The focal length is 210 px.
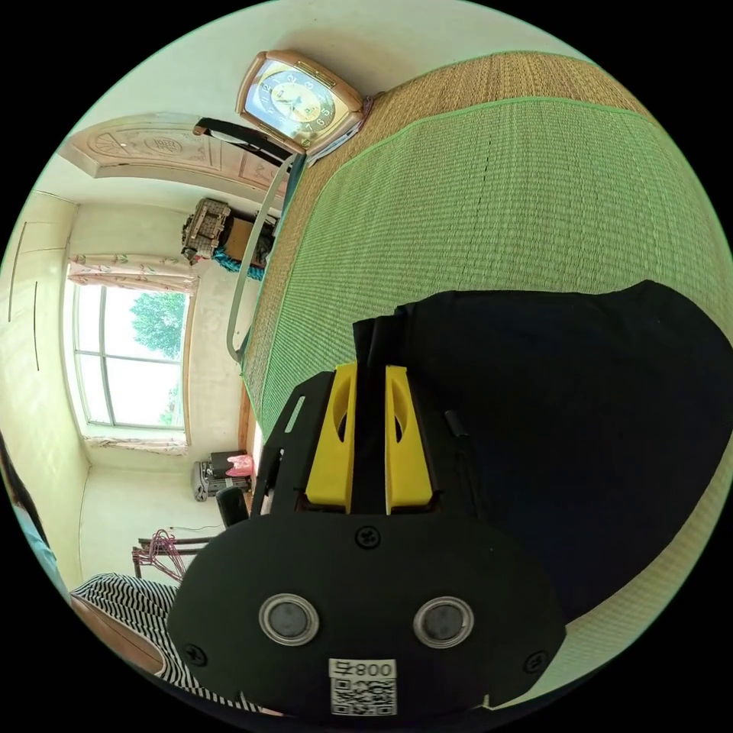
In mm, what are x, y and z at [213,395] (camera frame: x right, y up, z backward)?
(-2185, -340, -2622)

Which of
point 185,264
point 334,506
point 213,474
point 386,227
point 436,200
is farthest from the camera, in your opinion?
point 213,474

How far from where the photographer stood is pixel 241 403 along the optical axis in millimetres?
2919

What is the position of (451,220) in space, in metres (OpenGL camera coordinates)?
(0.081, 0.142, -0.162)

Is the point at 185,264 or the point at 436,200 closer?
the point at 436,200

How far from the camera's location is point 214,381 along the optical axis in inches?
100.96

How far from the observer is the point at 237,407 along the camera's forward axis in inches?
114.92

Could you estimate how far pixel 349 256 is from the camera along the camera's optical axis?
0.930 ft

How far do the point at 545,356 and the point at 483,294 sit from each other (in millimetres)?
64

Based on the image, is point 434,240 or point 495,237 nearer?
point 495,237

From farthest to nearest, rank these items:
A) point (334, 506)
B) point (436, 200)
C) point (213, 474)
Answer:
point (213, 474), point (436, 200), point (334, 506)

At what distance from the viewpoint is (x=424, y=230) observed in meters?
0.19

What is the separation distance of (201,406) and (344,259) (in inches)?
130.70

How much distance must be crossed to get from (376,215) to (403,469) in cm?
30.1

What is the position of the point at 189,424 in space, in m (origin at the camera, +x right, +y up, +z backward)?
(-2.609, -0.771, -2.497)

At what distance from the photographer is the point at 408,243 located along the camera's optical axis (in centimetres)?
20.2

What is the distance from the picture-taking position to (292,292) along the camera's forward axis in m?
0.44

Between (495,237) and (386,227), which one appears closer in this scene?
(495,237)

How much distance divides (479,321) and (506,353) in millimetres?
31

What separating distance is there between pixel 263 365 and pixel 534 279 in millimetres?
580

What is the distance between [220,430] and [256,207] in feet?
10.03

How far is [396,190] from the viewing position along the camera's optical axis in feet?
0.71

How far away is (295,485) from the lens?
61mm
